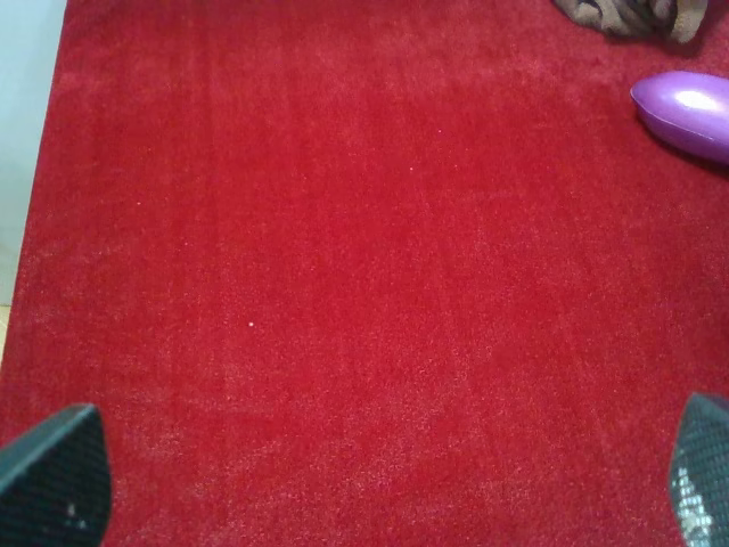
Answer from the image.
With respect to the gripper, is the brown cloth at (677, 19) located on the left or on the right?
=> right
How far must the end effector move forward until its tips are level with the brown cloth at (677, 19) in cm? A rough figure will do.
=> 39 centimeters
